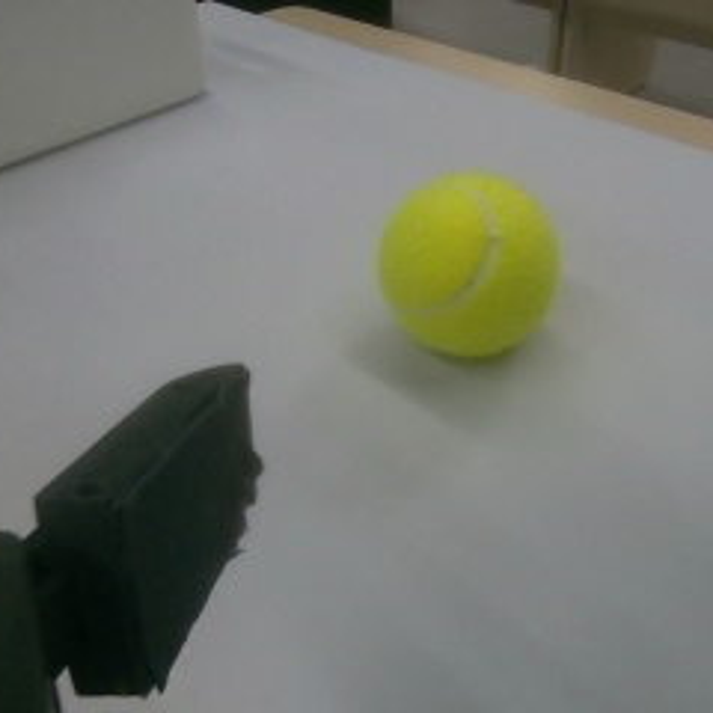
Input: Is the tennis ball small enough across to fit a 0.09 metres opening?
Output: Yes.
